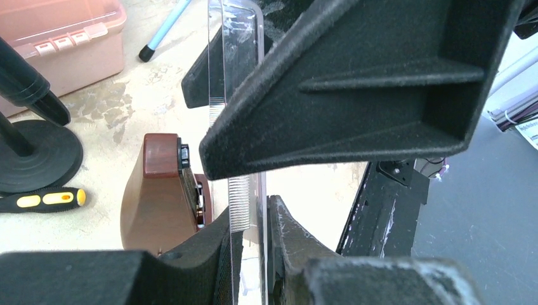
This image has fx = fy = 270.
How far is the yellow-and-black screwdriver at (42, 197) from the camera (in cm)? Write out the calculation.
Physical span ≈ 2.7 cm
Edge pixels: (42, 189), (43, 212)
Span in pixels = sqrt((43 - 42)^2 + (212 - 189)^2) = 23 px
Depth = focal length * physical span / span in pixels = 270 * 2.7 / 23 = 31.7 cm
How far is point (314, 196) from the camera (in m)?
0.46
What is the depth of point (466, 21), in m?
0.07
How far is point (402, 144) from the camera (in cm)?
8.4
